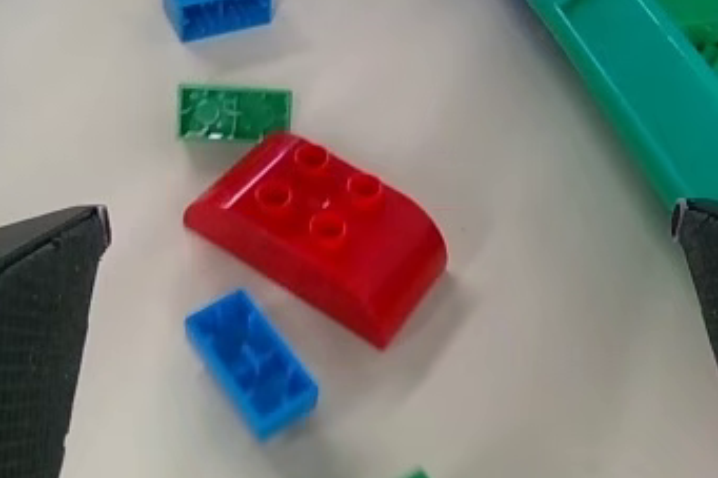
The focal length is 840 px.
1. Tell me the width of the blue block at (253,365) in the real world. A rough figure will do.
17 mm
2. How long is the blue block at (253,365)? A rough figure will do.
32 mm
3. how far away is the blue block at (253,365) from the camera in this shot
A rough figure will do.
182 mm
